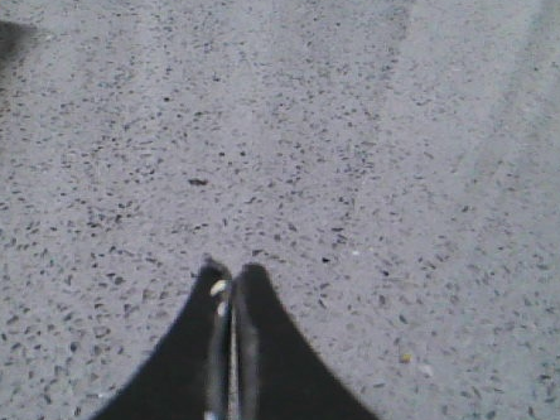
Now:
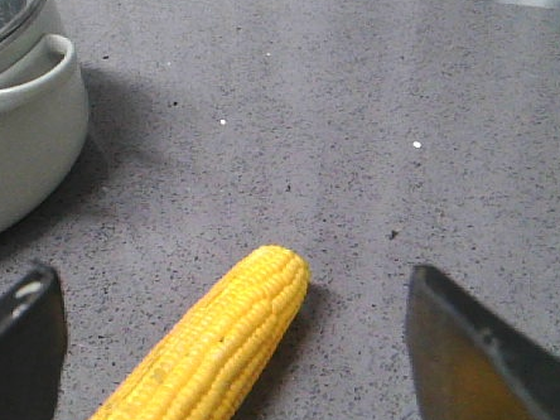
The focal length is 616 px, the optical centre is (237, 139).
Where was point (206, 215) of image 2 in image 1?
out of view
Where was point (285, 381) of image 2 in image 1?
out of view
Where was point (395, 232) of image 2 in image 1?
out of view
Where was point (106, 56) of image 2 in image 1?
out of view
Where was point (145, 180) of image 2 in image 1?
out of view
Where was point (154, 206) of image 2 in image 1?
out of view
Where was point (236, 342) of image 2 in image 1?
out of view
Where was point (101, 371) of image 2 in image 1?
out of view
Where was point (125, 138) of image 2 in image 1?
out of view
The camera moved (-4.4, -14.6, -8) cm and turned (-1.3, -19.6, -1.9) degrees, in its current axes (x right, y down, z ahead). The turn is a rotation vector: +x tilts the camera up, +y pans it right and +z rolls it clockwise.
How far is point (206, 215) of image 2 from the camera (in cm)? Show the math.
Same point in image 1: out of view, so can't triangulate
Depth ~ 42.1 cm
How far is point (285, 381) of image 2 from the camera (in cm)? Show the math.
Same point in image 1: out of view, so can't triangulate
Depth ~ 32.3 cm
